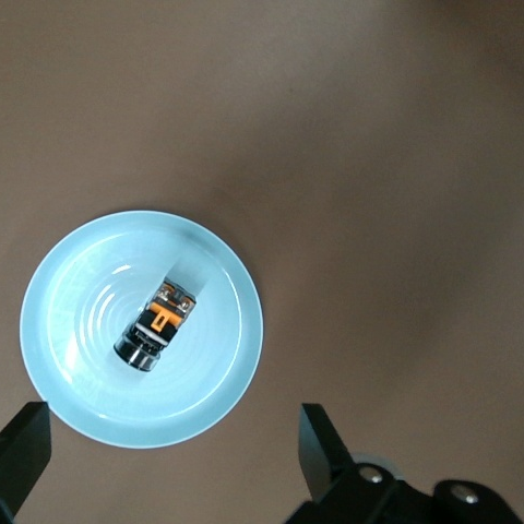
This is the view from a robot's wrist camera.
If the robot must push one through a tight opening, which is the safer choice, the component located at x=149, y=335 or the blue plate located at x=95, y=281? the component
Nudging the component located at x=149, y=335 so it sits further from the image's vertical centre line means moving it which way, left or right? left
